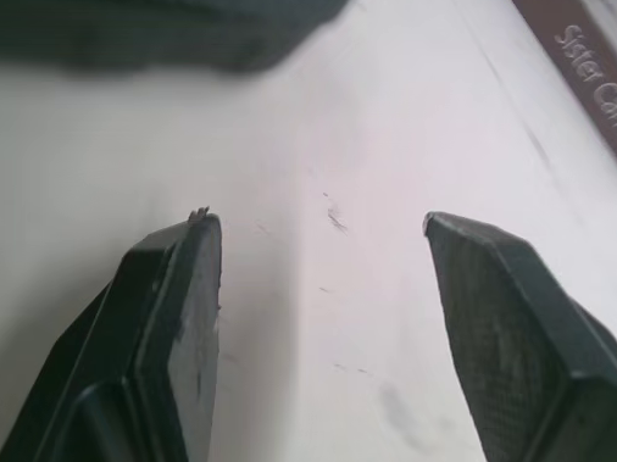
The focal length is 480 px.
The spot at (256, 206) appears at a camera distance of 0.123 metres.
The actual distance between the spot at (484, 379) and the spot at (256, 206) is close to 0.069 metres.
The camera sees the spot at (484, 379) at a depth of 0.078 metres.
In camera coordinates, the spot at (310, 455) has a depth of 0.101 metres.
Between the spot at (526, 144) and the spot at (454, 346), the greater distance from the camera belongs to the spot at (526, 144).
